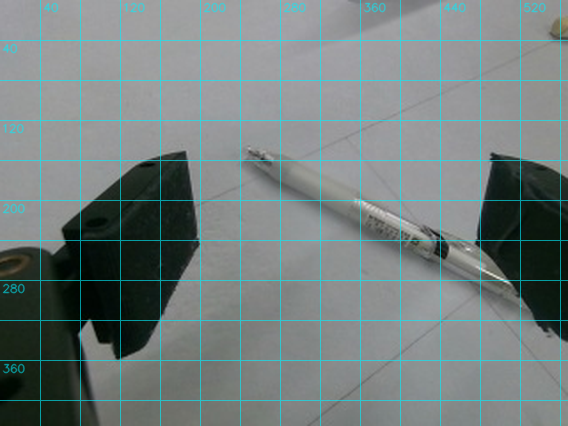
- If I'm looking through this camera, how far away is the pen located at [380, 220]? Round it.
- 16cm.
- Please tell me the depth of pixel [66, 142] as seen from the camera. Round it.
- 17cm.
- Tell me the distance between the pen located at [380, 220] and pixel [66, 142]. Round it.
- 14cm.
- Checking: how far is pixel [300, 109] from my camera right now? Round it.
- 19cm.
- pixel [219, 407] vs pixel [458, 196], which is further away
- Pixel [458, 196].
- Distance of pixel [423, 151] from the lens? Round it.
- 18cm.
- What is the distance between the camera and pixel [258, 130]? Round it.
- 18cm.
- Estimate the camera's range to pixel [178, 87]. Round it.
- 20cm.
